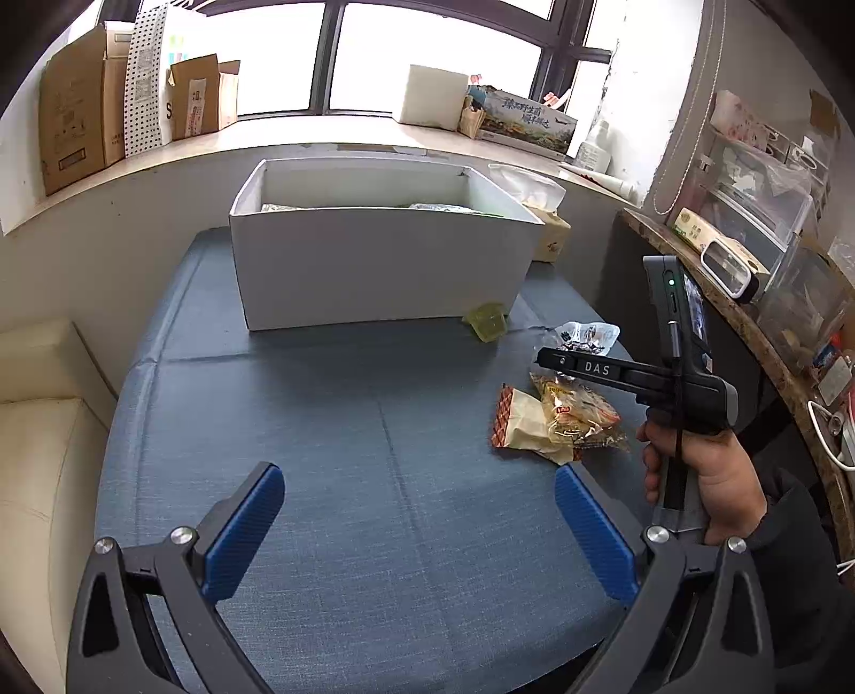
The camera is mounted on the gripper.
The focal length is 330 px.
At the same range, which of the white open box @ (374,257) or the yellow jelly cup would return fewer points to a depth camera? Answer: the yellow jelly cup
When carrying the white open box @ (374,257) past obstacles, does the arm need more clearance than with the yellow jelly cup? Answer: yes
